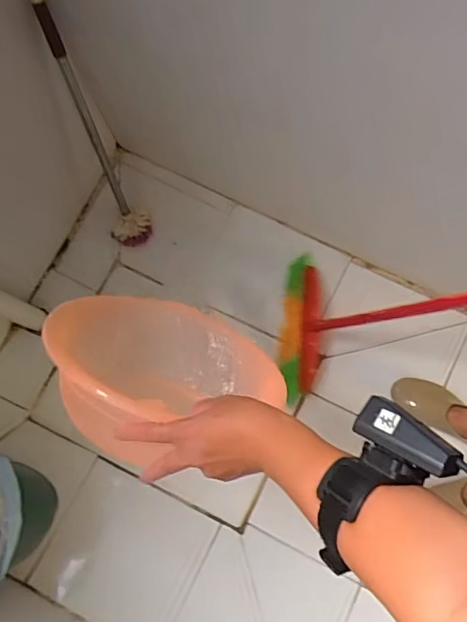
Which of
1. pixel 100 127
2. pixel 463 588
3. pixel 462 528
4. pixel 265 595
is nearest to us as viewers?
pixel 463 588

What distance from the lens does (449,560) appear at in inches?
9.79

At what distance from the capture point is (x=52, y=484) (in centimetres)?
101.7

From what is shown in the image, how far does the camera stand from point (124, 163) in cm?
109.6

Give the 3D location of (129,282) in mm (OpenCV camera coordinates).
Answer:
(-225, -62, 1085)

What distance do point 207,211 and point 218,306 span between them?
21.1cm

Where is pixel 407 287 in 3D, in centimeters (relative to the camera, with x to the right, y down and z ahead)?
(36.7, -4.9, 102.0)

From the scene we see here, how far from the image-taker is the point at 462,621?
22.1cm

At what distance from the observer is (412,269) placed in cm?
101.7

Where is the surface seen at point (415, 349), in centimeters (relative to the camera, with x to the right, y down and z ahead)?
(38.8, 8.2, 102.6)

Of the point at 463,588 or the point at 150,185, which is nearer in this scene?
the point at 463,588

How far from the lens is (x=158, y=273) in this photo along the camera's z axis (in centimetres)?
108.0

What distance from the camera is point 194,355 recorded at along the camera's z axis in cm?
62.8

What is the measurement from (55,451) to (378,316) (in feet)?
2.34

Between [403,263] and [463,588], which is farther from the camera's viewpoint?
[403,263]

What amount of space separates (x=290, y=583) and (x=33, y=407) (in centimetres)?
63.4

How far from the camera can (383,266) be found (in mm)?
1040

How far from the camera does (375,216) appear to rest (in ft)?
3.15

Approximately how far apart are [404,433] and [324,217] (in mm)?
760

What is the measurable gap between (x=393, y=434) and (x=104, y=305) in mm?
385

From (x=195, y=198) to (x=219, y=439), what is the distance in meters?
0.78

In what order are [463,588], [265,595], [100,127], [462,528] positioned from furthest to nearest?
[100,127]
[265,595]
[462,528]
[463,588]

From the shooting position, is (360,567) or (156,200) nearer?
(360,567)
